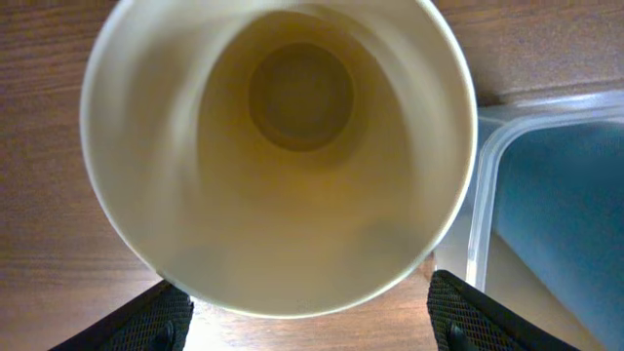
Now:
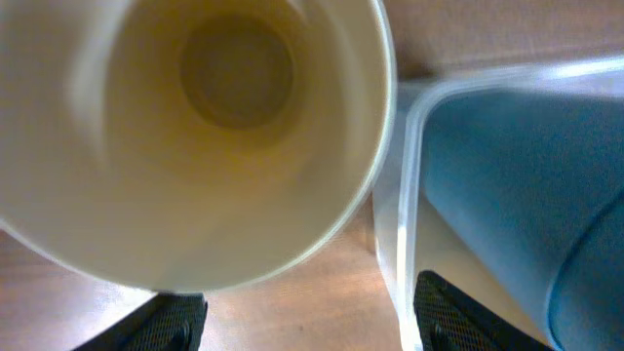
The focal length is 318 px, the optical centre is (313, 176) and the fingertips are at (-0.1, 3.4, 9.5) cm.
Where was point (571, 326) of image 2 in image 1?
out of view
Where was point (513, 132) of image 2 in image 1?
[602, 167]
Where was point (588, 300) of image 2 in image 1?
out of view
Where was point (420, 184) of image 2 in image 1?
[493, 219]
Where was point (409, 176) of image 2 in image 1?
[481, 212]
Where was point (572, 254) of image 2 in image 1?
out of view
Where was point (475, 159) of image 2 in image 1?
[557, 195]
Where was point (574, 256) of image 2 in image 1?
out of view
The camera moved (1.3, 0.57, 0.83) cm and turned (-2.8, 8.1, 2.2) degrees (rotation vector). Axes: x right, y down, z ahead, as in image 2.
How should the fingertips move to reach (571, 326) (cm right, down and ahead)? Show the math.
Same point in image 1: out of view, so can't triangulate
Depth by eye ≈ 8.8 cm
Right of the camera ≈ 7.3 cm
Down from the camera ≈ 4.2 cm
From the fingertips = (right, down, depth) - fingertips = (7.3, 4.2, 8.8) - (-0.1, 3.4, 9.5) = (7.4, 0.8, -0.7) cm
Would closing now pinch that exact spot? no
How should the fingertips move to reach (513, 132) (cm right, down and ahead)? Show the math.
Same point in image 1: (602, 167)
Lens distortion: small, but the shift is too small to rely on once the turn is undone
Depth by eye ≈ 12.1 cm
Right of the camera = (x - centre x) · depth / focal length = (513 - 313) · 12.1 / 318 = 7.6 cm
Down from the camera = (y - centre y) · depth / focal length = (132 - 176) · 12.1 / 318 = -1.7 cm
From the fingertips = (right, down, depth) - fingertips = (7.6, -1.7, 12.1) - (-0.1, 3.4, 9.5) = (7.7, -5.1, 2.6) cm
Would closing now pinch that exact spot? no
